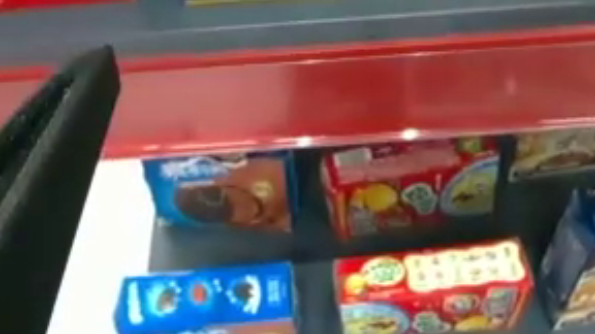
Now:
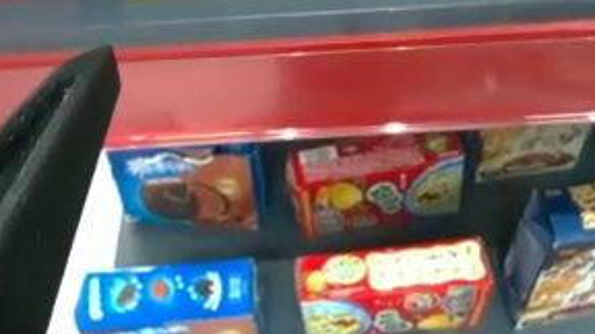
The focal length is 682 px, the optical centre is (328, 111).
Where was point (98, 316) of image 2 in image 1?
[137, 320]
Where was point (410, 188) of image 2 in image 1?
[444, 189]
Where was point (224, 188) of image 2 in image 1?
[258, 191]
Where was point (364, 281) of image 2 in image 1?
[403, 283]
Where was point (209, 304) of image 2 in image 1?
[249, 307]
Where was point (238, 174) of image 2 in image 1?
[272, 176]
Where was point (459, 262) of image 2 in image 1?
[498, 263]
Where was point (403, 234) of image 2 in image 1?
[439, 235]
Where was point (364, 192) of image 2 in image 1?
[399, 194]
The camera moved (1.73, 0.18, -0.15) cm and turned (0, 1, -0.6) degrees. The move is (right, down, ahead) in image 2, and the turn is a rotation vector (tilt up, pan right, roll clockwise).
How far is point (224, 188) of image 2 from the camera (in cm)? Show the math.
Same point in image 1: (258, 191)
Lens distortion: small
With the camera's turn undone = (258, 191) rotated by (0, -1, 0.6) degrees = (245, 190)
Disparity in x = 245 - 224 = 21 px
Pixels from centre = 245 - 328 = -83 px
Depth = (focal length · move right - pixels from centre · move ahead) / disparity = (682 · 1.73 - (-83) · (-0.15)) / 21 = (1179.86 - 12.45) / 21 = 1167.41 / 21 = 55.6 cm
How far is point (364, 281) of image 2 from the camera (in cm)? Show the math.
Same point in image 1: (403, 283)
Lens distortion: small
With the camera's turn undone = (403, 283) rotated by (0, -1, 0.6) degrees = (389, 283)
Disparity in x = 389 - 364 = 25 px
Pixels from centre = 389 - 328 = 61 px
Depth = (focal length · move right - pixels from centre · move ahead) / disparity = (682 · 1.73 - 61 · (-0.15)) / 25 = (1179.86 - (-9.15)) / 25 = 1189.01 / 25 = 47.6 cm
